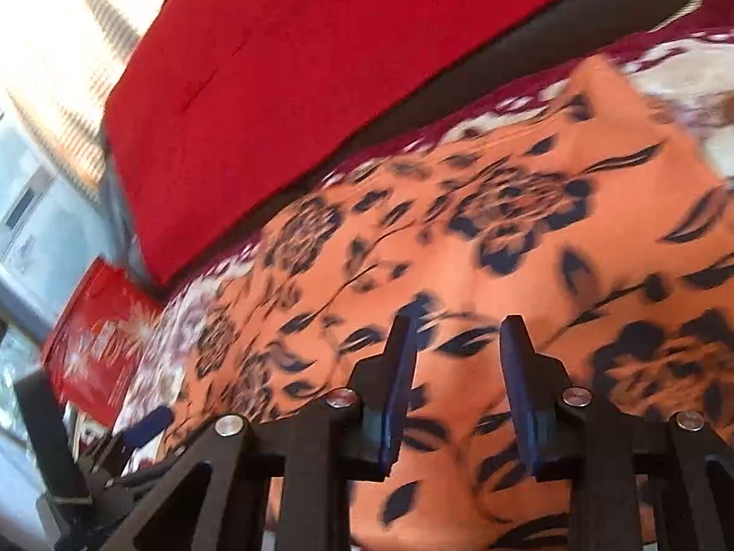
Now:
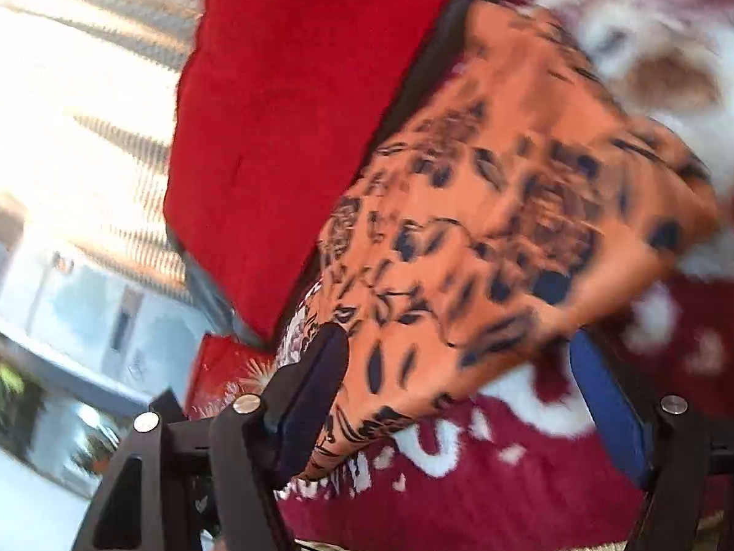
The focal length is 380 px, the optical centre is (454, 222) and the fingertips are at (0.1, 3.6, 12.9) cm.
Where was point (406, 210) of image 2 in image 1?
[426, 273]
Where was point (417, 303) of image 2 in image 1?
[425, 418]
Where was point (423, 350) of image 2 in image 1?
[434, 494]
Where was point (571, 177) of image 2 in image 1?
[730, 371]
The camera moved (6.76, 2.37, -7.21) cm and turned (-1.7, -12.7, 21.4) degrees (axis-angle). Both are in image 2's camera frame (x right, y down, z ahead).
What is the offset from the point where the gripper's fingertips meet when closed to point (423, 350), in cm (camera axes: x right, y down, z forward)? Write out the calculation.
Match in image 1: (434, 494)
Lens distortion: too large to triangulate
Depth ≈ 16.5 cm
Right of the camera ≈ -1.4 cm
Down from the camera ≈ 5.8 cm
Offset = (right, down, depth) - fingertips = (-1.4, 5.8, 16.5) - (0.1, 3.6, 12.9) = (-1.5, 2.2, 3.6) cm
If I closed now, would that point be between the fingertips? no
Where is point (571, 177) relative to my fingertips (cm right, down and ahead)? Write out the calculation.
Match in image 1: (730, 371)
Lens distortion: too large to triangulate
Depth ≈ 13.0 cm
Right of the camera = (x - centre x) * depth / focal length = (571 - 454) * 13.0 / 380 = 4.0 cm
Down from the camera = (y - centre y) * depth / focal length = (177 - 222) * 13.0 / 380 = -1.5 cm
Offset = (right, down, depth) - fingertips = (4.0, -1.5, 13.0) - (0.1, 3.6, 12.9) = (3.9, -5.1, 0.1) cm
If I closed now, would that point be between the fingertips? no
